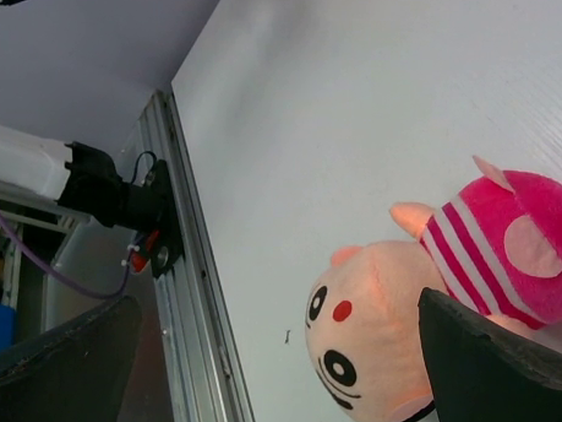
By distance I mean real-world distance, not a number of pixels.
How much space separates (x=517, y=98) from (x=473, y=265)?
0.145 metres

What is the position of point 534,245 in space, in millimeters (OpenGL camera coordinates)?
(116, -16, -217)

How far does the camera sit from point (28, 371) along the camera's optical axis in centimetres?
8.8

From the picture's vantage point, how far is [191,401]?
0.515 m

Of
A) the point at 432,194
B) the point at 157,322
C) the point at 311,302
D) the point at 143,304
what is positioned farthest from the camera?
the point at 143,304

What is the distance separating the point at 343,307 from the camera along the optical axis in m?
0.259

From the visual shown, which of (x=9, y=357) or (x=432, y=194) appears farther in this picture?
(x=432, y=194)

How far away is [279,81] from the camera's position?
1.861 ft

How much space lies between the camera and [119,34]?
0.807 meters

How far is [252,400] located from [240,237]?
17.8 centimetres

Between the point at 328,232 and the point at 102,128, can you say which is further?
the point at 102,128

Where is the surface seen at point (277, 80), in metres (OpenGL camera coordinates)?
(-0.004, 0.151, -0.573)

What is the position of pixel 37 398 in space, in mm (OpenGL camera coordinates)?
(-46, -35, -90)

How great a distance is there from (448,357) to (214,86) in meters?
0.643

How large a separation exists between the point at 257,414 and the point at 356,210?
205 millimetres

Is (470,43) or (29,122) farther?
(29,122)

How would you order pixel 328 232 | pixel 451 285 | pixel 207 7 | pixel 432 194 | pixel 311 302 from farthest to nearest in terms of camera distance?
1. pixel 207 7
2. pixel 328 232
3. pixel 432 194
4. pixel 311 302
5. pixel 451 285

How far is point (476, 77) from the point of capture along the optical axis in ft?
1.148

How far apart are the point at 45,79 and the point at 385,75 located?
2.070ft

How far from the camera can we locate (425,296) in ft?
0.462

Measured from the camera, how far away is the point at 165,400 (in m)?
0.564

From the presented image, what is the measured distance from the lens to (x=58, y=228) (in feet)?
8.361

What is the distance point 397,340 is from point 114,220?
0.503 metres
